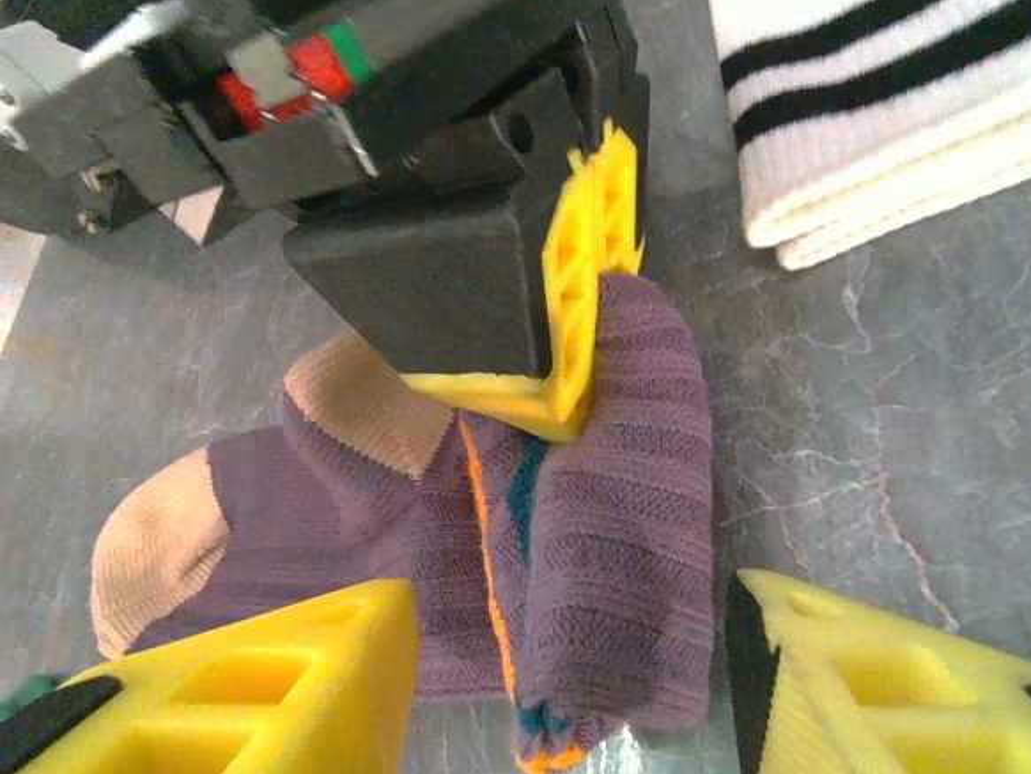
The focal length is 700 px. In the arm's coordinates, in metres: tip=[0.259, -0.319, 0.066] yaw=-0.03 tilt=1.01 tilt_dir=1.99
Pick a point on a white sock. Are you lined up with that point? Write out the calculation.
White sock: at (918, 68)
Going straight down, the gripper lands at: (655, 618)
Error right in the picture ≈ 0.055 m
Error up in the picture ≈ 0.101 m
Picture right, in the arm's axes = (cos(yaw), sin(yaw)) = (cos(-0.03), sin(-0.03)) = (1.000, -0.030)
Picture up, in the arm's axes = (-sin(yaw), cos(yaw)) = (0.030, 1.000)
Move = error right × picture right + error up × picture up = 0.055 × (1.000, -0.030) + 0.101 × (0.030, 1.000) = (0.058, 0.099) m
Target = tip + move = (0.259, -0.319) + (0.058, 0.099) = (0.317, -0.220) m
Distance to move = √(0.058² + 0.099²) = 0.115 m
Lined up (within 0.02 m)? 0.115 ≥ 0.02, so no
